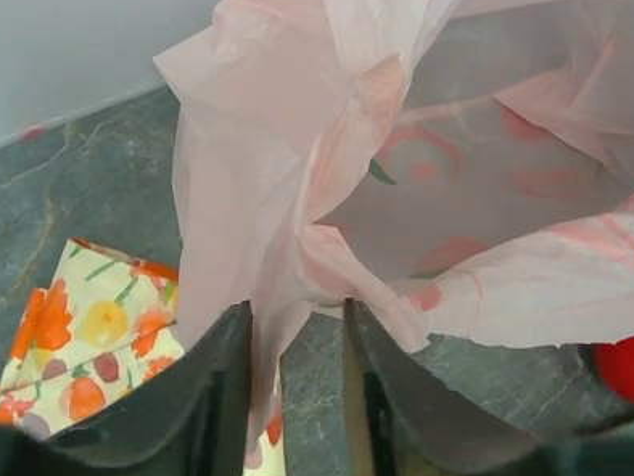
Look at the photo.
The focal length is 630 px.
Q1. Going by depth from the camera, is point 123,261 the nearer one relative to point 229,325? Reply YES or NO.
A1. NO.

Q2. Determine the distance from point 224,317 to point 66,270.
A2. 0.299 meters.

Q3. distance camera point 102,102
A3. 0.488 meters.

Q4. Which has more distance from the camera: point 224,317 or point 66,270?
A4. Point 66,270.

